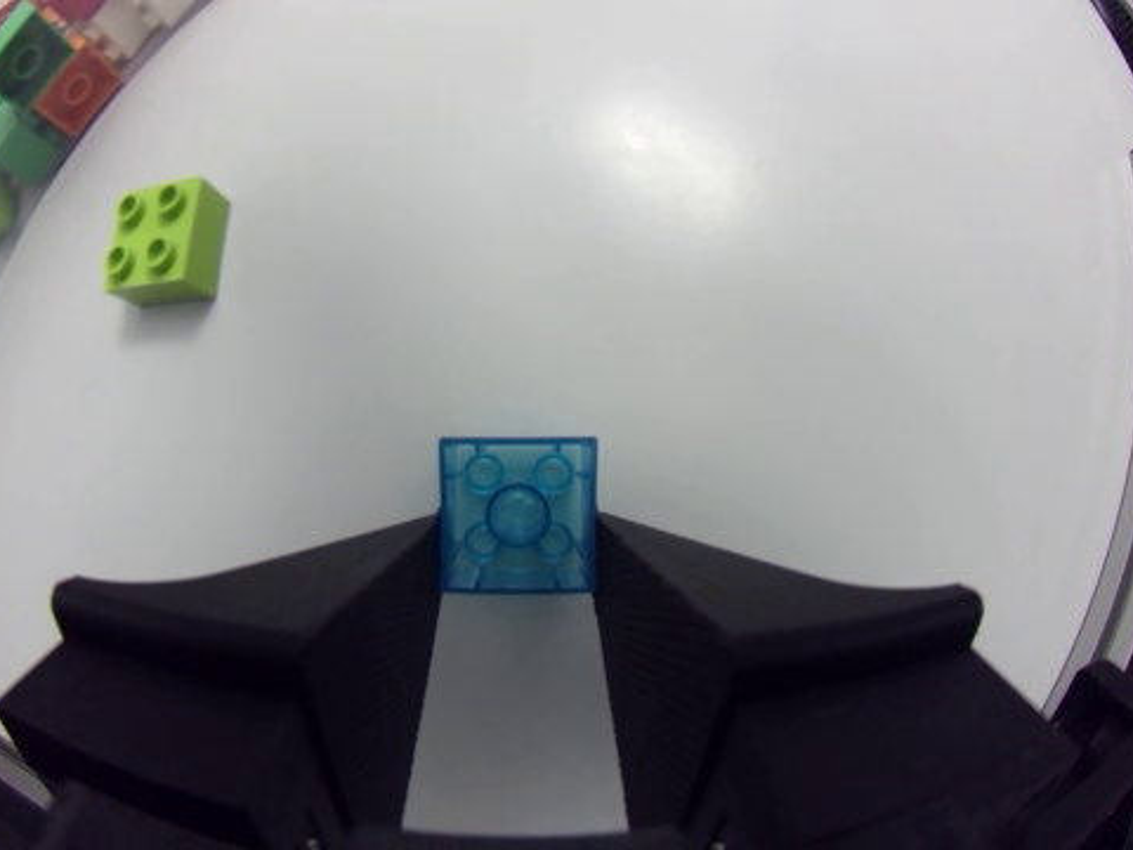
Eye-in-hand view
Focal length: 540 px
> Knock the blue brick seen at (515, 482) into the green brick seen at (173, 213): which way does the green brick seen at (173, 213) go on camera, left or right?
Left.
> If something struck the green brick seen at (173, 213) on its left as seen in the photo, would the green brick seen at (173, 213) move toward the edge or the middle of the frame?
The middle.
> After mirroring the image top-to-bottom, which would appear higher, the green brick seen at (173, 213) or the blue brick seen at (515, 482)?
The blue brick.
